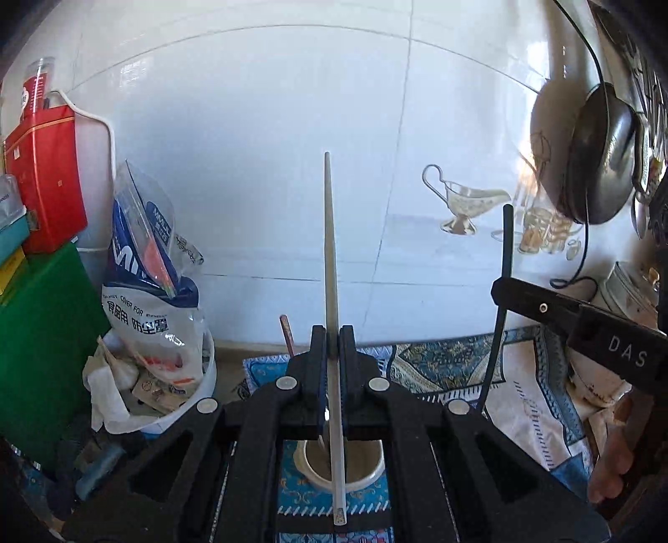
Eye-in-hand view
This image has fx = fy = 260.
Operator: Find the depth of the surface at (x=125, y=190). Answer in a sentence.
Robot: Relative to the camera, the surface at (x=125, y=190) sits at a depth of 6.1 inches.
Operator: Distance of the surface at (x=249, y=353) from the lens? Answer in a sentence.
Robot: From the viewpoint of this photo, the surface at (x=249, y=353) is 14.9 inches away.
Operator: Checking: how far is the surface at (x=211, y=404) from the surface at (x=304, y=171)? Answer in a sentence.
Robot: The segment joining the surface at (x=211, y=404) and the surface at (x=304, y=171) has a length of 9.1 inches.
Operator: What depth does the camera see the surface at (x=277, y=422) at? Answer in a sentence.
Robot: The surface at (x=277, y=422) lies at roughly 2.5 inches from the camera.
